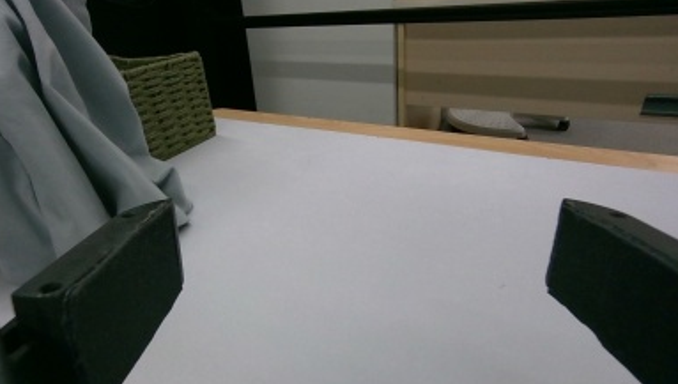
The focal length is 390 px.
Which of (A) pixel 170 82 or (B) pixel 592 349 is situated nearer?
(B) pixel 592 349

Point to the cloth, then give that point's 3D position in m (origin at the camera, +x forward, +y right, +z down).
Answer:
(34, 142), at (0.263, -0.215, -0.035)

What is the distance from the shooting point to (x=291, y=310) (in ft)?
0.830

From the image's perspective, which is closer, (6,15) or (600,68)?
(6,15)

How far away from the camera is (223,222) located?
13.98 inches

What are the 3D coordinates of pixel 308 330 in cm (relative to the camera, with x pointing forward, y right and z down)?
(23.7, -1.9, 8.5)

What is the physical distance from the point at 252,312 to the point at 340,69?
60.95 inches

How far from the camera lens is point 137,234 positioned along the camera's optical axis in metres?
0.074

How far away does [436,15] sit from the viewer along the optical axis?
3.605 ft

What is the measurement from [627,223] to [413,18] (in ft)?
3.902

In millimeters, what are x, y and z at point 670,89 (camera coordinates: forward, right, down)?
(1158, 982, -306)

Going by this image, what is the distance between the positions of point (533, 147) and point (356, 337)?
1.219ft

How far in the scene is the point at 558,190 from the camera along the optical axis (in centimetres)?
36.0

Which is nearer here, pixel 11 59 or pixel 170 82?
pixel 11 59

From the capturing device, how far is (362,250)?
0.304m

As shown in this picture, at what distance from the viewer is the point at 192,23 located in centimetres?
151.3

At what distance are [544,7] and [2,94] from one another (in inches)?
43.26

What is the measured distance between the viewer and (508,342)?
0.723 ft
